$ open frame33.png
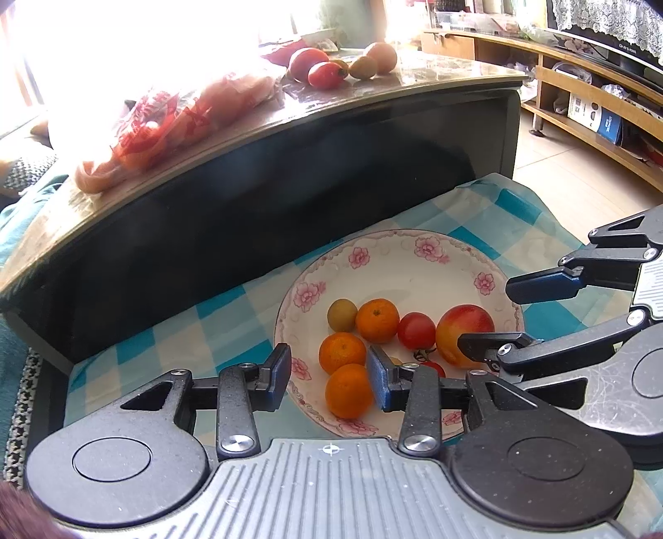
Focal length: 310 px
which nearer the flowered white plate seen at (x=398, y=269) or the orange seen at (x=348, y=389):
The orange
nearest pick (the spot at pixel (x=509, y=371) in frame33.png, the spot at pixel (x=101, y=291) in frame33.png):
The spot at pixel (x=509, y=371) in frame33.png
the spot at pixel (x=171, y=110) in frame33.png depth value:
18.6 cm
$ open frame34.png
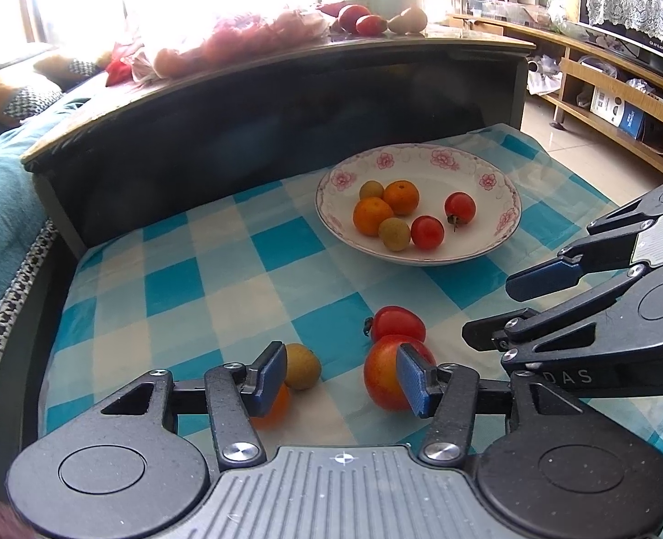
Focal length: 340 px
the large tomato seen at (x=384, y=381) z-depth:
16.4 cm
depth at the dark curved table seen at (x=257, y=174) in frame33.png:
22.7 cm
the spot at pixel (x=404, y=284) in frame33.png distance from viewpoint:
25.4 cm
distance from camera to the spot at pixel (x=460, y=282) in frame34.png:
24.7 cm
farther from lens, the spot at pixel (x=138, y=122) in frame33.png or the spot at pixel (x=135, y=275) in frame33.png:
The spot at pixel (x=135, y=275) in frame33.png
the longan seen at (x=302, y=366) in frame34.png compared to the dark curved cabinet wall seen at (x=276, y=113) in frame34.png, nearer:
The longan
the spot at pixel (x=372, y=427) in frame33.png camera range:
17.5 cm
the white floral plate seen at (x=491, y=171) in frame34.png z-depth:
29.3 cm
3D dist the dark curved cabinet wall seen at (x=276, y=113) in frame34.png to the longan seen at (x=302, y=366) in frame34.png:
24.8 cm
